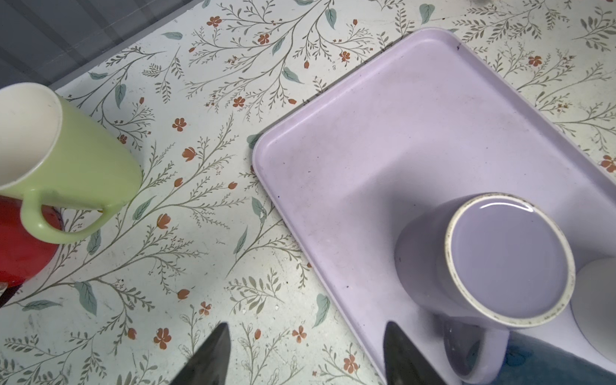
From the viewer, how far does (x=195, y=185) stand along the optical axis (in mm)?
274

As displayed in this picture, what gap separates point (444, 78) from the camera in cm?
28.5

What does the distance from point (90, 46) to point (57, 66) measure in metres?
0.05

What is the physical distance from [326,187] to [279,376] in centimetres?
16.7

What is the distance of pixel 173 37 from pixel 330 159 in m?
0.27

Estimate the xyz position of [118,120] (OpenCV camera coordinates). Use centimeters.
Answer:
(-23.1, -8.2, 30.3)

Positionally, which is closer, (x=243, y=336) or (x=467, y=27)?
(x=243, y=336)

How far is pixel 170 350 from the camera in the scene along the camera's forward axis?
0.756 ft

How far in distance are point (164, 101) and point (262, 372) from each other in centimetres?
30.0

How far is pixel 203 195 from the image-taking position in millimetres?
270

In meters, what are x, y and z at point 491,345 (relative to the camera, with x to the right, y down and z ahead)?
(0.115, 0.090, 0.158)

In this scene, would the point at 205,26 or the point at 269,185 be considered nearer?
the point at 269,185

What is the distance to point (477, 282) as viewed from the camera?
0.15 meters

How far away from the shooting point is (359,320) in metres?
0.22

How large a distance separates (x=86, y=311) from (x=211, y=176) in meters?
0.17

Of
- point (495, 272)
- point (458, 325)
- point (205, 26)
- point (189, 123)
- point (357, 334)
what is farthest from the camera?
point (205, 26)

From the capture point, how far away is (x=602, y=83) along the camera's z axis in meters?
0.27

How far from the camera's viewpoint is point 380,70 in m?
0.29

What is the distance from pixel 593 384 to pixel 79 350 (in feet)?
1.27

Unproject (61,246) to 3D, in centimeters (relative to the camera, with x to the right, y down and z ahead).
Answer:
(-26.4, 5.4, 26.5)

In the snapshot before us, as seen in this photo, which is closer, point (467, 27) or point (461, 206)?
point (461, 206)

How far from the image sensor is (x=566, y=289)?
145 millimetres

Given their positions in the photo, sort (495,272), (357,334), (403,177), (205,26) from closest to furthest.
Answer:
(495,272)
(357,334)
(403,177)
(205,26)
